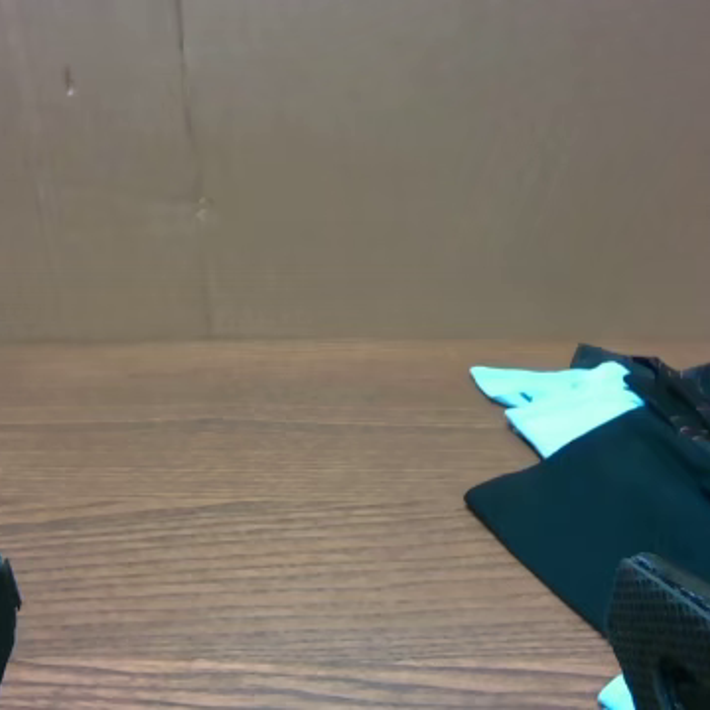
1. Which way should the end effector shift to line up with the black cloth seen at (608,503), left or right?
right
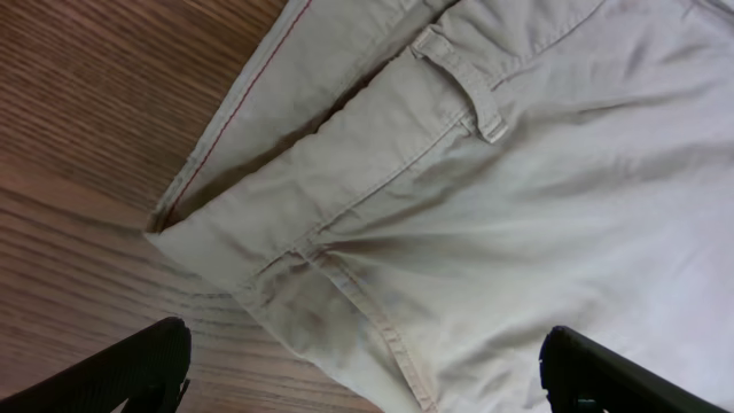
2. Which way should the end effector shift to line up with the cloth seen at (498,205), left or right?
right
